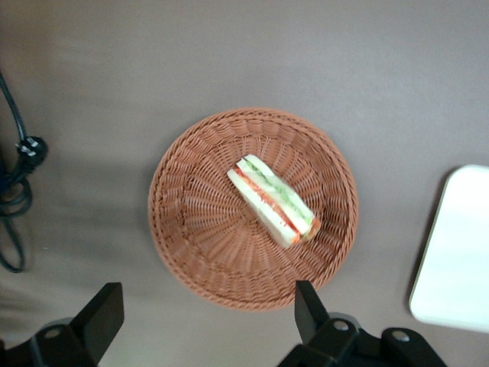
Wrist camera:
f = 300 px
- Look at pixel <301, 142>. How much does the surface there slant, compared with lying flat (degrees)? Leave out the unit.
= 62
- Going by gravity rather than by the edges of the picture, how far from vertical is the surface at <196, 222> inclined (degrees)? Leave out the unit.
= 86
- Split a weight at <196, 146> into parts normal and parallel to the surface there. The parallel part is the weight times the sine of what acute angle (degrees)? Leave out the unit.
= 59
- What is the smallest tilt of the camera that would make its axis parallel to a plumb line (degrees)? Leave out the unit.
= 11
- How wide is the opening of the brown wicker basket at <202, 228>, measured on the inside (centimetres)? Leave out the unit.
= 27.7
